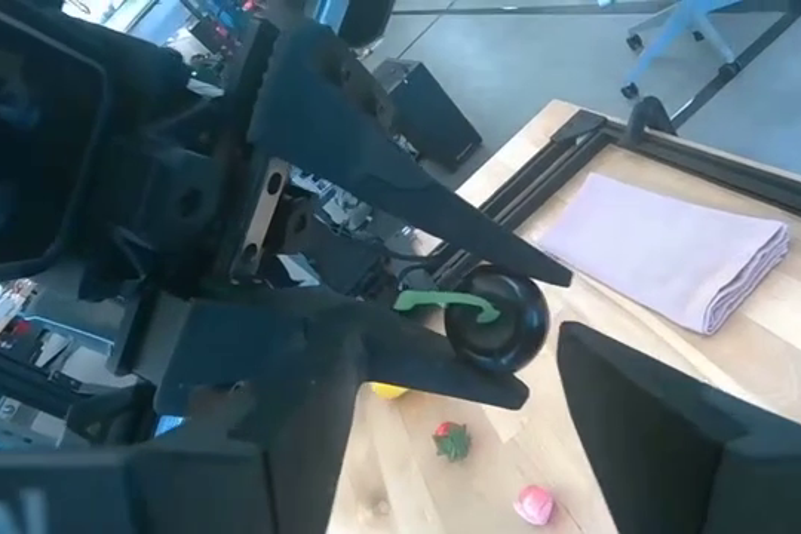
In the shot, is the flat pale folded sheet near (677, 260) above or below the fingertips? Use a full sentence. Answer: In the shot, the flat pale folded sheet near (677, 260) is above the fingertips.
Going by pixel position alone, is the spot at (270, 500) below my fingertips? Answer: Yes.
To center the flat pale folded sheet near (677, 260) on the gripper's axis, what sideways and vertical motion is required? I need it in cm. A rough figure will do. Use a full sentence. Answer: The in-plane displacement from the gripper axis to the flat pale folded sheet near (677, 260) amounts to 23 cm to the right and 10 cm down.
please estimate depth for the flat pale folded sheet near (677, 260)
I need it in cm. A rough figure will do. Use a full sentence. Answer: Along the camera's viewing axis, the flat pale folded sheet near (677, 260) is 45 cm out.
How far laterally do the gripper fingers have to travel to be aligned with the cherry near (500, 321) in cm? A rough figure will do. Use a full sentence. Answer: To be in line with the cherry near (500, 321), the fingertips should slide 1 cm to the right.
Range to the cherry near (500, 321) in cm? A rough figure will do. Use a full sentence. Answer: In camera coordinates, the cherry near (500, 321) has a depth of 12 cm.
